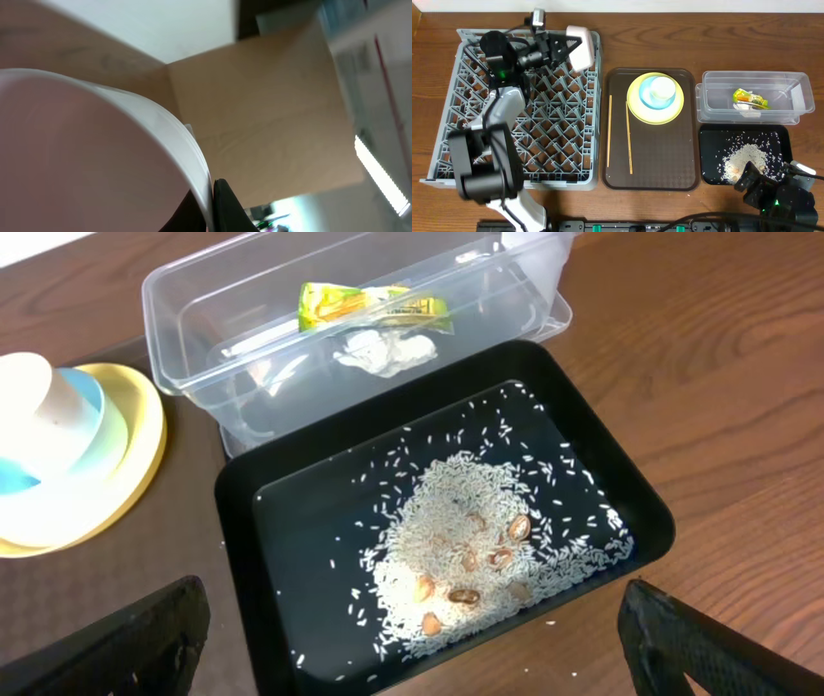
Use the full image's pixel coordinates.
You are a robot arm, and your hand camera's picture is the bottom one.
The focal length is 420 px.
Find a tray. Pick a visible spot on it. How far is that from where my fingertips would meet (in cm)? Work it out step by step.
Where the fingertips would meet: at (407, 616), depth ≈ 9.5 cm
Tray: at (283, 529), depth ≈ 31.9 cm
Forward = object depth - fingertip depth = 31.9 - 9.5 = 22.4 cm
Right of the fingertips ≈ -9.5 cm
Down from the fingertips ≈ 1.6 cm
Distance = sqrt(forward^2 + right^2 + down^2) = sqrt(22.4^2 + (-9.5)^2 + 1.6^2) = 24.4 cm
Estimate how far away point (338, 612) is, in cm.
28.7
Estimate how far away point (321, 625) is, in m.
0.28
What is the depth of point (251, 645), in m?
0.26
